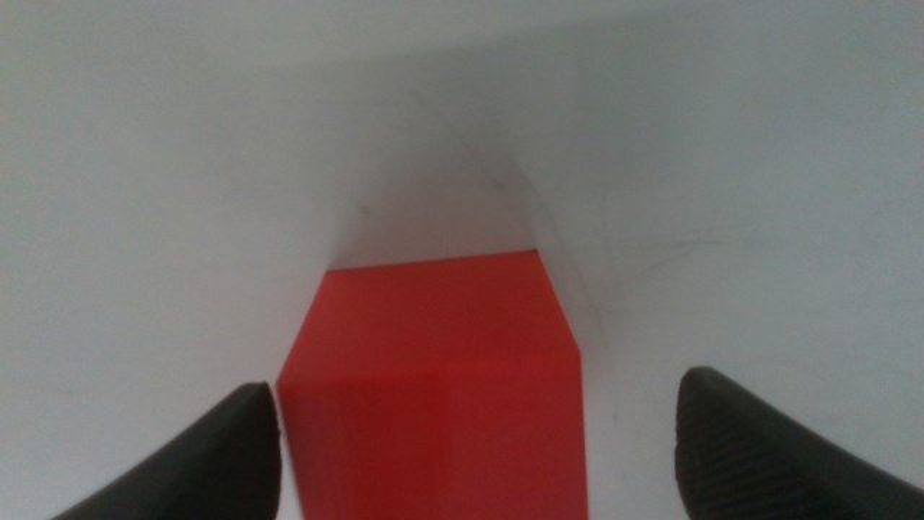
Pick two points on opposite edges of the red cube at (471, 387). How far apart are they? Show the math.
Actual size ≈ 4.9 cm
Endpoints: (279, 396), (580, 383)
Apparent size = √((580 − 279)² + (396 − 383)²) = 301 px
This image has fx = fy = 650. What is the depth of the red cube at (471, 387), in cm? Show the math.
Distance = focal length × actual size ÷ apparent size = 650 × 4.9 ÷ 301 = 10.6 cm
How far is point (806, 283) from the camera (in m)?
0.160
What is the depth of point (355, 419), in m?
0.106
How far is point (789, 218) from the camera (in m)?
0.154
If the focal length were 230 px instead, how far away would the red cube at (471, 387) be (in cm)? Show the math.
Distance = focal length × actual size ÷ apparent size = 230 × 4.9 ÷ 301 = 3.7 cm
